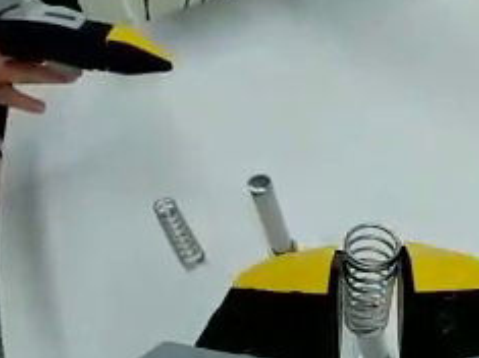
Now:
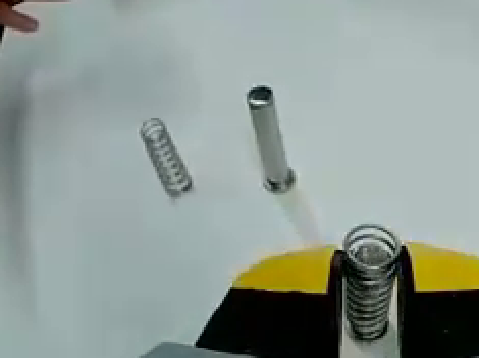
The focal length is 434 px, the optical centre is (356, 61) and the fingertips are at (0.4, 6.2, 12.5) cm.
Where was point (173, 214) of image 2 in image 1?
[189, 284]
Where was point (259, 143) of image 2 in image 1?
[263, 222]
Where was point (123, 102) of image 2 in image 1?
[133, 181]
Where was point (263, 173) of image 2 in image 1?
[269, 245]
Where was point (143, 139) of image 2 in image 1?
[157, 215]
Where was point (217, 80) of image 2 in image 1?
[219, 156]
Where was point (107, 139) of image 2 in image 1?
[122, 216]
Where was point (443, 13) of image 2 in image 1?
[430, 72]
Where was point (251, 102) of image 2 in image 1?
[252, 190]
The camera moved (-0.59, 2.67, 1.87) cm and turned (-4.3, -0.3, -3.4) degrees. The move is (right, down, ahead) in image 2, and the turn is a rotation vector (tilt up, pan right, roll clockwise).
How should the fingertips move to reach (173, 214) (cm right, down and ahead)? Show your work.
Match in image 1: (189, 284)
Lens distortion: too large to triangulate
Estimated depth: about 19.1 cm
Right of the camera: about -9.0 cm
Down from the camera: about 7.6 cm
From the fingertips = (right, down, depth) - fingertips = (-9.0, 7.6, 19.1) - (0.4, 6.2, 12.5) = (-9.4, 1.4, 6.6) cm
If I closed now, would that point be between the fingertips? no
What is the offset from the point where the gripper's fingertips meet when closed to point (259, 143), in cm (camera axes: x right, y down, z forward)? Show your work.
Match in image 1: (263, 222)
Lens distortion: too large to triangulate
Estimated depth: about 19.0 cm
Right of the camera = (x - centre x) * depth / focal length = (259 - 356) * 19.0 / 434 = -4.2 cm
Down from the camera = (y - centre y) * depth / focal length = (143 - 61) * 19.0 / 434 = 3.6 cm
From the fingertips = (right, down, depth) - fingertips = (-4.2, 3.6, 19.0) - (0.4, 6.2, 12.5) = (-4.6, -2.6, 6.5) cm
If I closed now, would that point be between the fingertips? no
